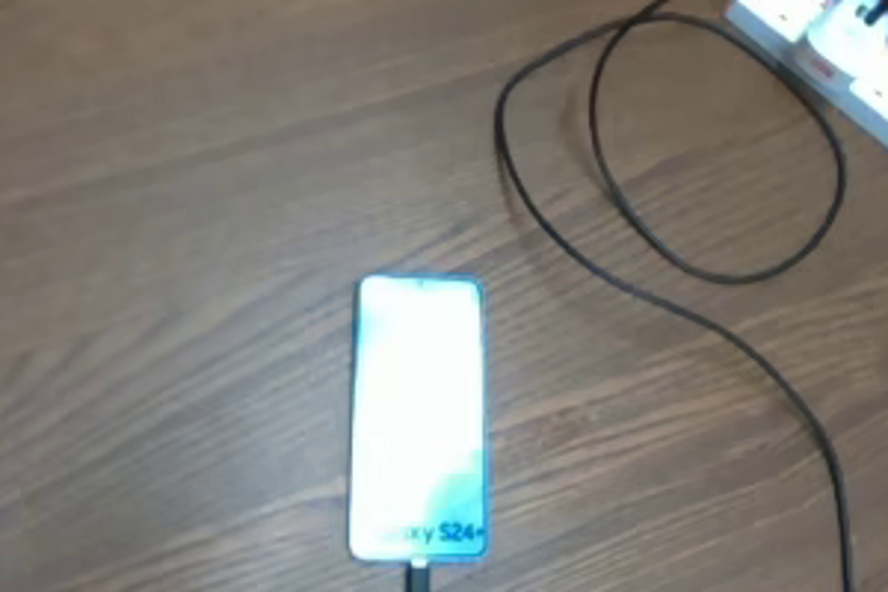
- true width of the phone: 74 mm.
- the phone distance to camera: 535 mm.
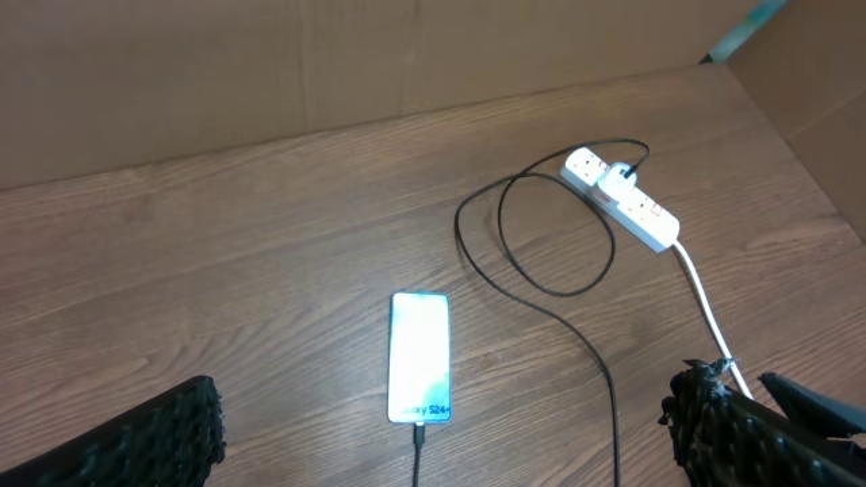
- the plain tan board at (799, 66) distance to camera: 828 mm.
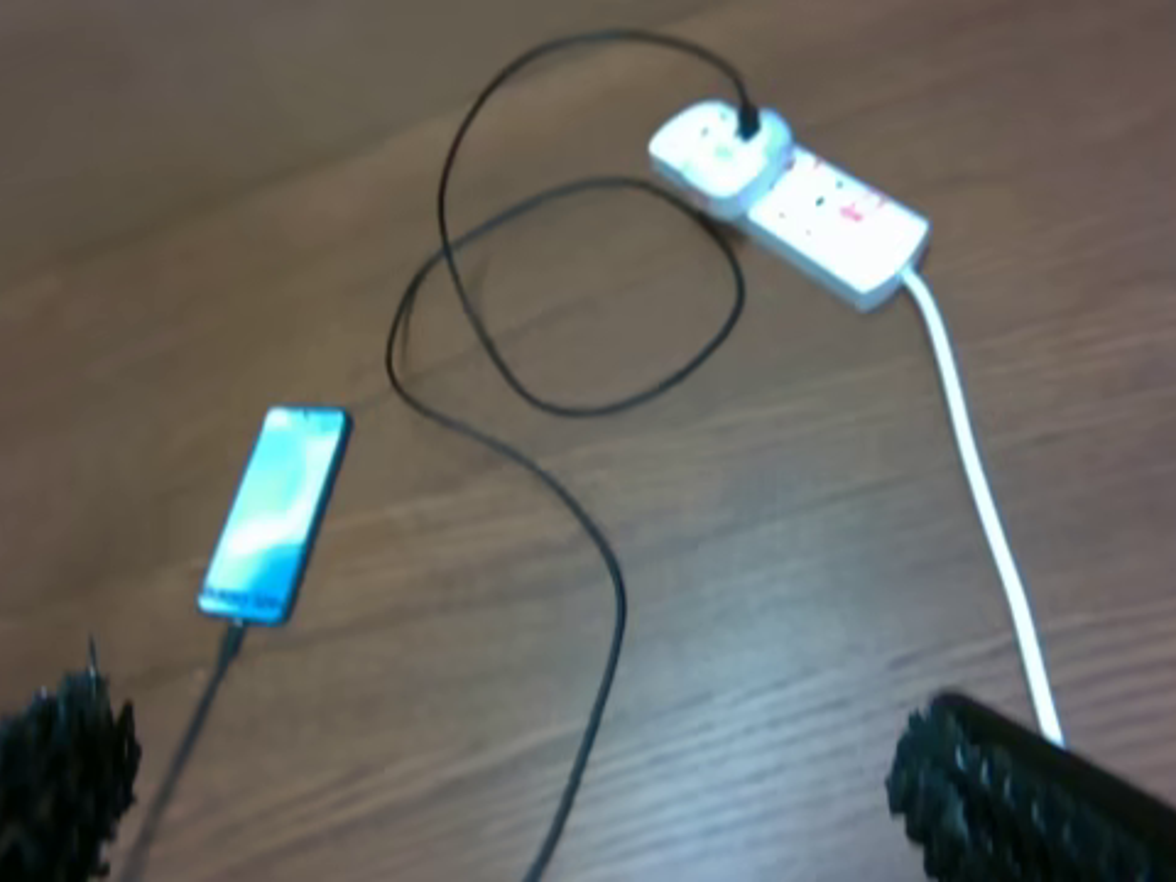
- the phone distance to camera: 575 mm.
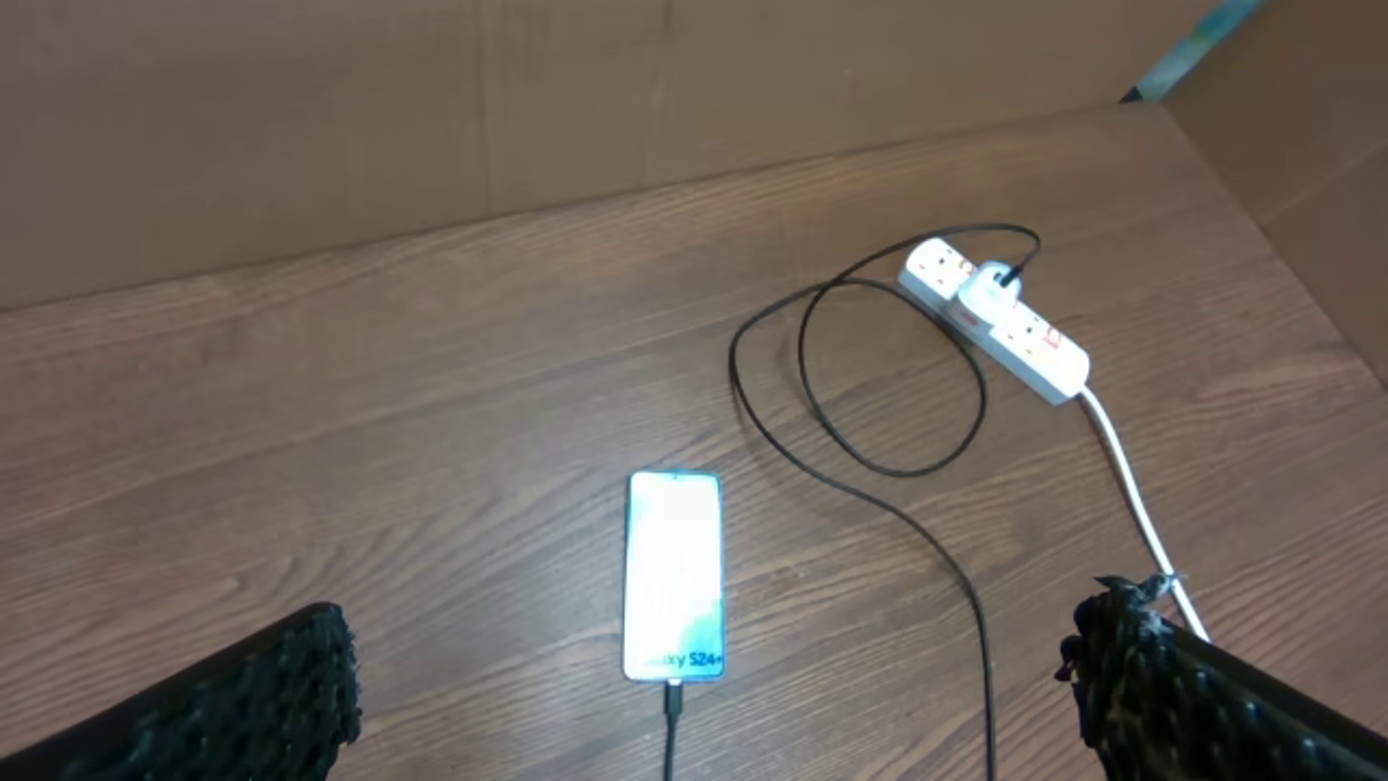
- the plain tan board at (1280, 107) distance to camera: 827 mm.
